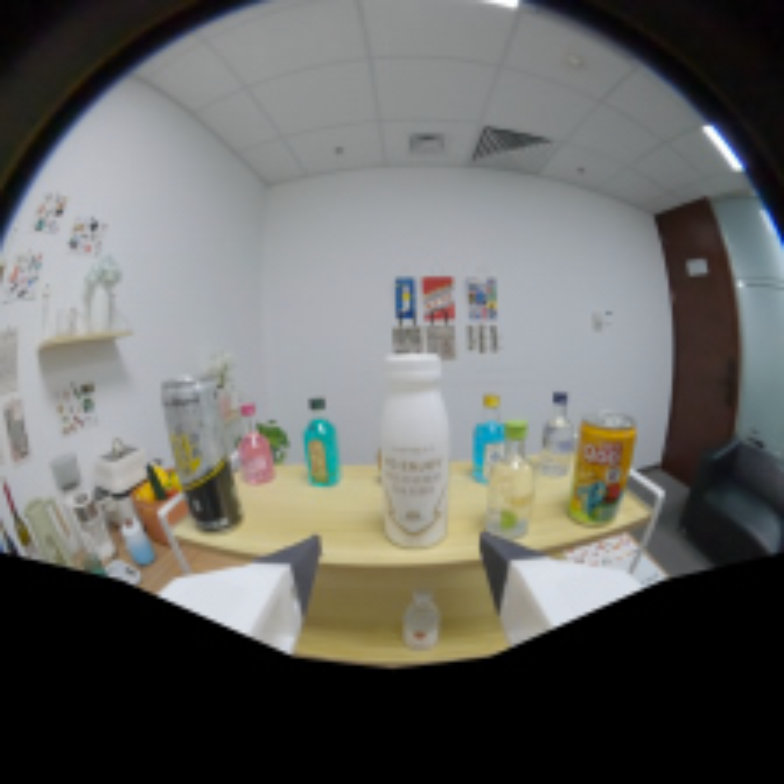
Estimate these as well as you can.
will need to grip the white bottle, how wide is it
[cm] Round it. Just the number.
5

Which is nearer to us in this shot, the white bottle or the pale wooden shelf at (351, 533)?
white bottle

